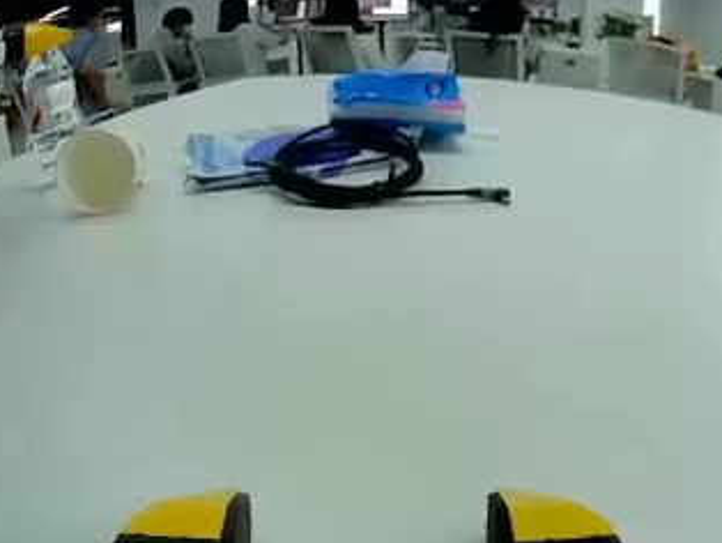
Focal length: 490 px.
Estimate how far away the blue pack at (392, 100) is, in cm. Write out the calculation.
Real size ≈ 13.2 cm
Opposite edges: (329, 97), (463, 105)
Size in pixels = √((463 - 329)² + (105 - 97)²) = 134 px
Distance from the camera = focal length · real size / size in pixels = 490 · 13.2 / 134 = 48.3 cm
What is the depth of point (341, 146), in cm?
43.8
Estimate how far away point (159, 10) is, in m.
4.872
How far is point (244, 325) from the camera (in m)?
0.227
